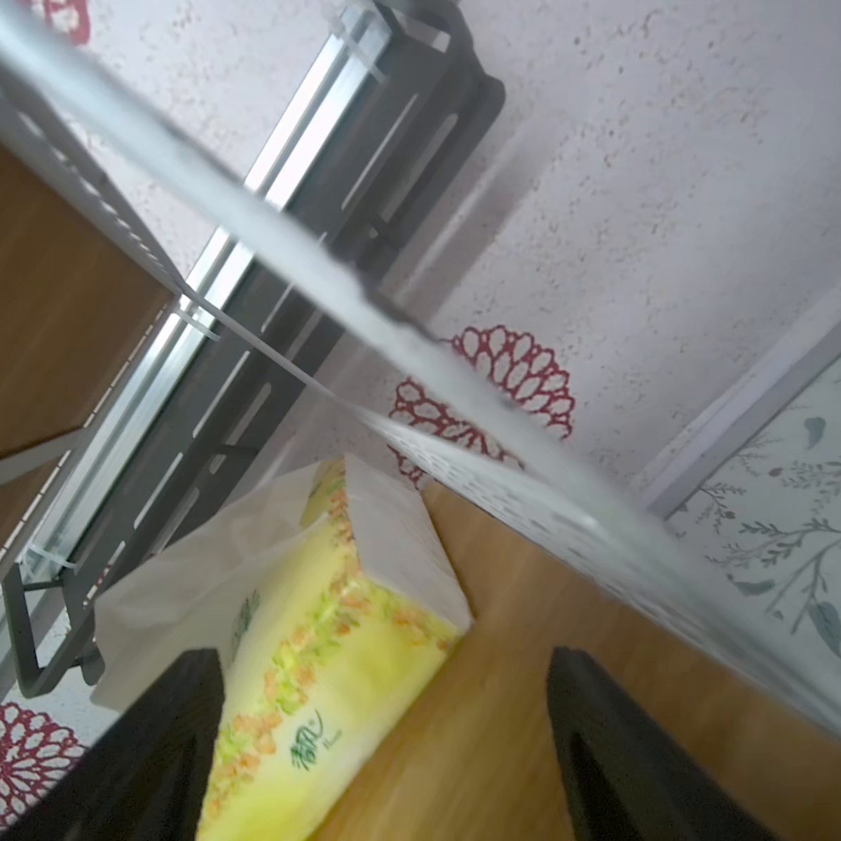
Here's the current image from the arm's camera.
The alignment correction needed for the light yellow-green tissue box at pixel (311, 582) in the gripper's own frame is 2.5cm left and 3.1cm down.
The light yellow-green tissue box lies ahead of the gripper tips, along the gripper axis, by 5.5cm.
